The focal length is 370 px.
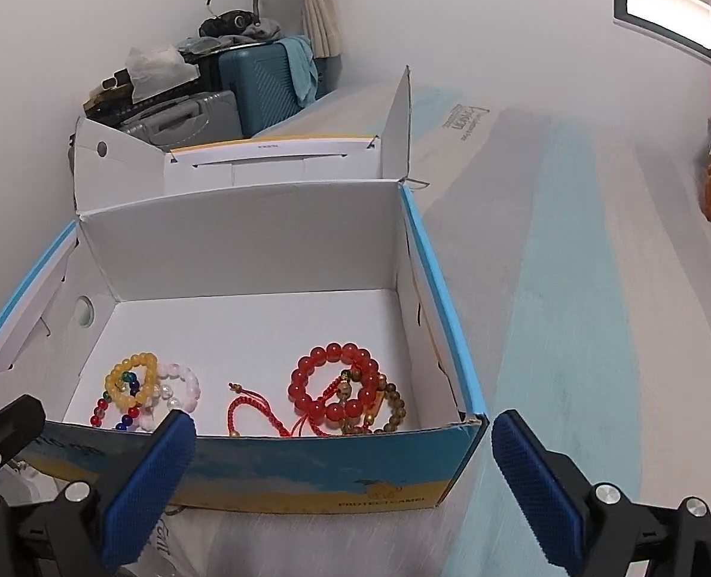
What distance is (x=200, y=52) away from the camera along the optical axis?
32.57 inches

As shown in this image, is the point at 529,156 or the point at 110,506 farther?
the point at 529,156

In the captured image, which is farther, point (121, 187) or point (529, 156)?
point (529, 156)

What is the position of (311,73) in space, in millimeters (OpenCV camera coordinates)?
(-147, -746, 1110)

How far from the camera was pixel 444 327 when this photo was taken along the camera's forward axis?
0.595 feet

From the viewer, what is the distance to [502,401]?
27.0 centimetres

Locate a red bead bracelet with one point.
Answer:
(332, 381)

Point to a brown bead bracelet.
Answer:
(392, 411)

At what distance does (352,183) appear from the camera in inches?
12.08

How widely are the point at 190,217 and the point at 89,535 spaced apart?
31.2 centimetres

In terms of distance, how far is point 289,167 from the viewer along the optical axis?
1.716ft

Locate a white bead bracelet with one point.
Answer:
(180, 384)

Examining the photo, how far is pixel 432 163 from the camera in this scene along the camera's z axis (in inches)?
27.56

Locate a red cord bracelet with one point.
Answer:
(252, 411)

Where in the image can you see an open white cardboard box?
[243,234]

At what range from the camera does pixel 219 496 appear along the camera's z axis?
18.6cm

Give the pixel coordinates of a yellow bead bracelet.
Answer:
(133, 378)

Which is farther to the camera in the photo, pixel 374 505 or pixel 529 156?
pixel 529 156

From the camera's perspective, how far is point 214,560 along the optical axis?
184 millimetres

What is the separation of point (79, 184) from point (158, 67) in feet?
2.10

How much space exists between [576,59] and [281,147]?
101.9cm

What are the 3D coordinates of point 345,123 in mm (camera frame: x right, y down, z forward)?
(-25, -429, 892)

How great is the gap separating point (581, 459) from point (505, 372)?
4.01 inches
